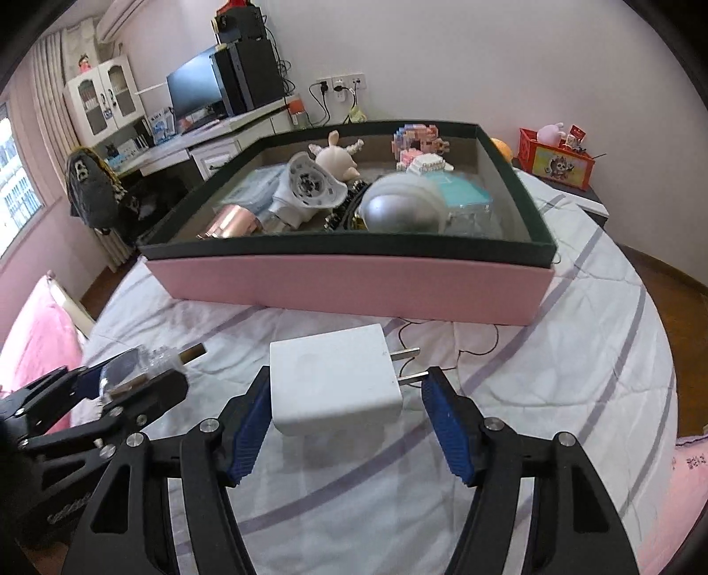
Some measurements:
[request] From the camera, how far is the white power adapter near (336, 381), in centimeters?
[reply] 10.0 centimeters from the camera.
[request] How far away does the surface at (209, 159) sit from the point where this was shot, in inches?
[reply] Around 37.9 inches.
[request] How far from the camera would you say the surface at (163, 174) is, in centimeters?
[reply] Estimated at 139.4 centimeters.
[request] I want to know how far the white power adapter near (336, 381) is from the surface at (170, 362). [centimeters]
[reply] Around 9.8 centimeters.
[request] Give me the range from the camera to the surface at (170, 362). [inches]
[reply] Estimated at 5.0 inches.
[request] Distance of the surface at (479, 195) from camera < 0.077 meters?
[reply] No
